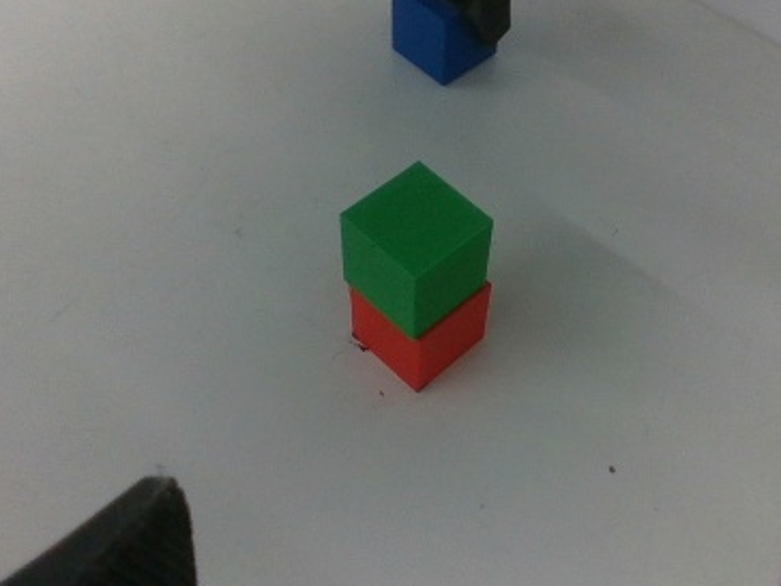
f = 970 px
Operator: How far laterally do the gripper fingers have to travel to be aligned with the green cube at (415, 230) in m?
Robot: 0.017 m to the left
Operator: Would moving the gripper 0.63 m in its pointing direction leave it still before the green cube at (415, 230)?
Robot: No
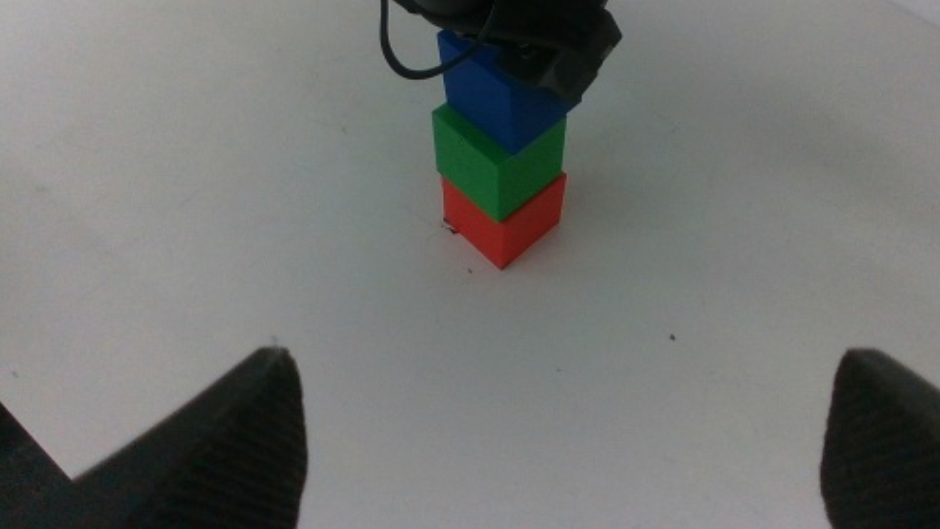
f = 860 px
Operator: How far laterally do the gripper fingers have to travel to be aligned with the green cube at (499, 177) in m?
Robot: 0.017 m to the left
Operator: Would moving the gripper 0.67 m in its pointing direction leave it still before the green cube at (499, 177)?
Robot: No
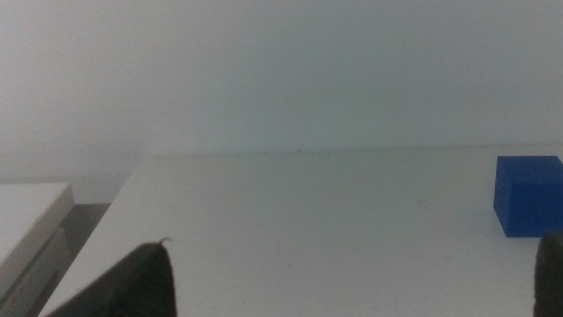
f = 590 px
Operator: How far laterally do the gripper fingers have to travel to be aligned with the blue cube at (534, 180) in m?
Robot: 0.152 m to the right
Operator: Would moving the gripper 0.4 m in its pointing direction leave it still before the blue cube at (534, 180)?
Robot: No
